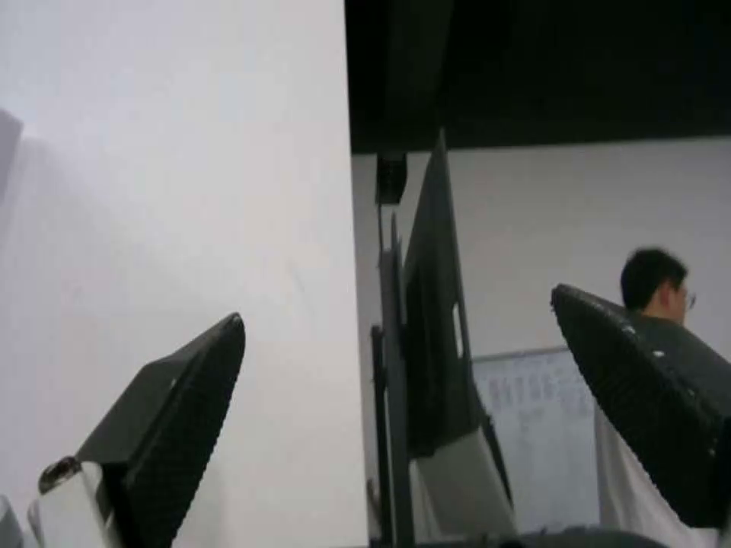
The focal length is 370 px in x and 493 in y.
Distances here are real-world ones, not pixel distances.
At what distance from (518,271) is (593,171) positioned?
1.182 metres

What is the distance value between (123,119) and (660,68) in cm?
448.0

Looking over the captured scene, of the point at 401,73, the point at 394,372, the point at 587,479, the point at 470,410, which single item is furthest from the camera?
the point at 401,73

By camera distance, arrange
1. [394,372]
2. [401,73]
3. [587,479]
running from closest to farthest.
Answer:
[394,372]
[587,479]
[401,73]

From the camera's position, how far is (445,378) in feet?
2.801

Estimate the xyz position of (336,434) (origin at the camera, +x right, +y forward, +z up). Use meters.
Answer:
(-0.061, 0.793, -0.252)

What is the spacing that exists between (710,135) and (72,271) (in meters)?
5.062

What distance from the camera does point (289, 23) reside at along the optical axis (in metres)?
1.119

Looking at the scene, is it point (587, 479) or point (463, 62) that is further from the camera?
point (463, 62)

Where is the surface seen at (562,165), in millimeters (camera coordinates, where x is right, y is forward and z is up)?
(1890, 3539, 803)

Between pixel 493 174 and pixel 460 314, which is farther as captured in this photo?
pixel 493 174

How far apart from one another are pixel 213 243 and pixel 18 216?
0.503 m

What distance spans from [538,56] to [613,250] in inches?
60.20

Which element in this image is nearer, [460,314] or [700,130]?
[460,314]

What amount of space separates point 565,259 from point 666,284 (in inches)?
82.19

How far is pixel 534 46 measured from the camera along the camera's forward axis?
3483 mm

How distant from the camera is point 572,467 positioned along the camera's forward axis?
2487 mm

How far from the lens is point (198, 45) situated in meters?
1.088

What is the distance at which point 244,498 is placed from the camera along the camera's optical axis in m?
0.755

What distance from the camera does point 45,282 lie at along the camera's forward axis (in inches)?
34.55

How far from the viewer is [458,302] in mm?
800

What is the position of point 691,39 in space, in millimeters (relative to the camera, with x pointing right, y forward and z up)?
(3041, 3431, 1662)

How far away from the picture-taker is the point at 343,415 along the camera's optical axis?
31.70 inches
